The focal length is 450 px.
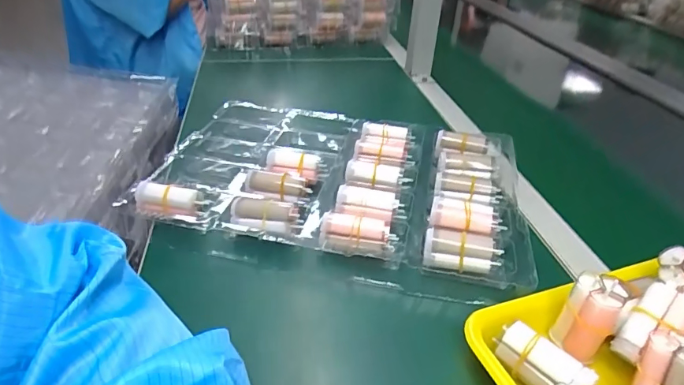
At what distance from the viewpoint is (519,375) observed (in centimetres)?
31.5

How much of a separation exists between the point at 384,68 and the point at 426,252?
65.9 centimetres

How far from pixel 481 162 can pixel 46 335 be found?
0.463m

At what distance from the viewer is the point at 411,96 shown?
3.405 ft

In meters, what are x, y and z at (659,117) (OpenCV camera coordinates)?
(1.307, -0.307, 1.846)

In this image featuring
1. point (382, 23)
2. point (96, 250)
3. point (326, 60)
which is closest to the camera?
point (96, 250)

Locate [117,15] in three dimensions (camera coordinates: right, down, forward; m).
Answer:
(-0.581, -0.458, 1.160)

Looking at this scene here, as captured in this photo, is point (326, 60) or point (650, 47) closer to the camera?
point (326, 60)

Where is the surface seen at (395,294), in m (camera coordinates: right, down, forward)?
(0.047, 0.091, 0.398)

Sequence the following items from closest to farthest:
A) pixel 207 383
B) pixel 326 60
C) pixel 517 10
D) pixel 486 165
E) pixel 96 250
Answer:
pixel 207 383 → pixel 96 250 → pixel 486 165 → pixel 326 60 → pixel 517 10

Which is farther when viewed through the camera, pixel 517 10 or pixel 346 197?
pixel 517 10

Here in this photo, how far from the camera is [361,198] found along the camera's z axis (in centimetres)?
48.0

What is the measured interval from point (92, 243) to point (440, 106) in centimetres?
77.2

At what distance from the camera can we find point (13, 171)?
484 mm

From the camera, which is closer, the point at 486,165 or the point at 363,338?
the point at 363,338

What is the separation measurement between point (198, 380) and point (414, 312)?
19.9 centimetres

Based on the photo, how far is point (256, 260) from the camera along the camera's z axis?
42.0 cm

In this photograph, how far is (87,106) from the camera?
653 mm

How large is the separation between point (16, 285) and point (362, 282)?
0.258m

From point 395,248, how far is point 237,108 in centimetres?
35.9

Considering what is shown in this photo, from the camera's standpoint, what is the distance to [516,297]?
37.2 centimetres

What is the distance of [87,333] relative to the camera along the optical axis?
0.252 meters

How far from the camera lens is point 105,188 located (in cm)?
49.1
